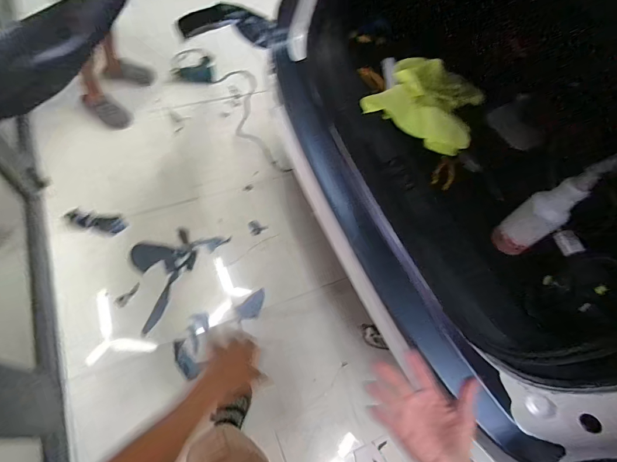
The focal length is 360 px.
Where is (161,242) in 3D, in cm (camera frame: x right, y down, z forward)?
(-61.7, 4.9, 153.6)

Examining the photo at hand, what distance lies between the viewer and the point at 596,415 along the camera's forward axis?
0.59 metres

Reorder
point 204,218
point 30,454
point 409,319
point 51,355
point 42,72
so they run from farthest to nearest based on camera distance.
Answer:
point 204,218 → point 51,355 → point 30,454 → point 42,72 → point 409,319

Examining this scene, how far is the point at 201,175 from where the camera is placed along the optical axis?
178.4 cm

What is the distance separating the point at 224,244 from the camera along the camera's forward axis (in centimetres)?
154.4

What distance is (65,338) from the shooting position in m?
1.30

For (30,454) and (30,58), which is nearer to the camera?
(30,58)

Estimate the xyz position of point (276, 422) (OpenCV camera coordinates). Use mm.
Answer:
(-107, 664, 1242)

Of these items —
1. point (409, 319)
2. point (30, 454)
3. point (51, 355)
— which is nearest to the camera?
point (409, 319)

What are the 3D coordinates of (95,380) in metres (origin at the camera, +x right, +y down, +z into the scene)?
(-0.735, 0.519, 1.269)

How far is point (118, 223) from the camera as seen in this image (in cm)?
154.5

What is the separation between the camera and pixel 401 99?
1.03 m

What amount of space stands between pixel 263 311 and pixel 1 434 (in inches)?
32.01

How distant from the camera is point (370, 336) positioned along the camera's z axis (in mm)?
1117

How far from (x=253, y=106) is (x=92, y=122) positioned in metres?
0.79

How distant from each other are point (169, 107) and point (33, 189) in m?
0.75

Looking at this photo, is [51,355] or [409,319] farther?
[51,355]

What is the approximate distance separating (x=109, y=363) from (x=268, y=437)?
0.62 metres

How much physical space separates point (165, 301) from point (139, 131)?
37.39 inches

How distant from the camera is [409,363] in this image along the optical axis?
2.701 ft

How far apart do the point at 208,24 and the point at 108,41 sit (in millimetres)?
615

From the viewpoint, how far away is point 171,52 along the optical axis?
7.642ft
